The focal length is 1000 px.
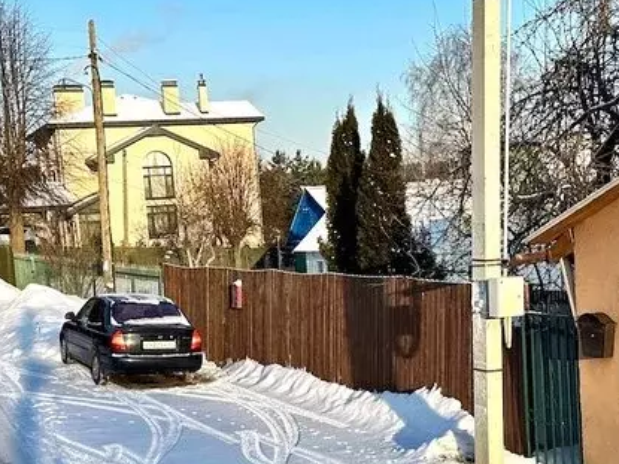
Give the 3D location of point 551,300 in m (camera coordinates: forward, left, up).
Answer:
(12.07, -2.93, -0.84)

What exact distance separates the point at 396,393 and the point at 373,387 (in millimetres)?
789

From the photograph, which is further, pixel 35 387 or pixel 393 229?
pixel 393 229

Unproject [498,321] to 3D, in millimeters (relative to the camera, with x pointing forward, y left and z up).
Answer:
(9970, -1900, -904)

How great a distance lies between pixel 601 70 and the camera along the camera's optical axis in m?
14.1

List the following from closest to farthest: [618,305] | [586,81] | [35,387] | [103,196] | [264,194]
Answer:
1. [618,305]
2. [586,81]
3. [35,387]
4. [103,196]
5. [264,194]

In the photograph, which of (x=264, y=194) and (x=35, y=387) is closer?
(x=35, y=387)

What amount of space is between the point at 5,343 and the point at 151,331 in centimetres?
855

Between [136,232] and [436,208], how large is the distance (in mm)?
35113

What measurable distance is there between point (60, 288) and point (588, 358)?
92.3 ft

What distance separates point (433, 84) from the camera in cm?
3340

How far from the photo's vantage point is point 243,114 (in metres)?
60.5

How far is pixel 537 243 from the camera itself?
1007 cm

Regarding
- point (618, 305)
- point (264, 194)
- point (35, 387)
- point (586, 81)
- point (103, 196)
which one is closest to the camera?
point (618, 305)

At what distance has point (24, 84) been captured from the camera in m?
47.6

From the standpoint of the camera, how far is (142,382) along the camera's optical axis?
1725 cm

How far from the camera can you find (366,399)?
13940 mm

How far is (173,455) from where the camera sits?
37.7 ft

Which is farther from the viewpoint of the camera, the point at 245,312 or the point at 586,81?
the point at 245,312

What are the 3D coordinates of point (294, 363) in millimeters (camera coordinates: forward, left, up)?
(17053, 258, -2269)

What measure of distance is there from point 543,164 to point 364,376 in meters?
4.03

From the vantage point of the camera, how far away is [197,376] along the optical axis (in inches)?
718

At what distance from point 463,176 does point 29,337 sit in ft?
38.3
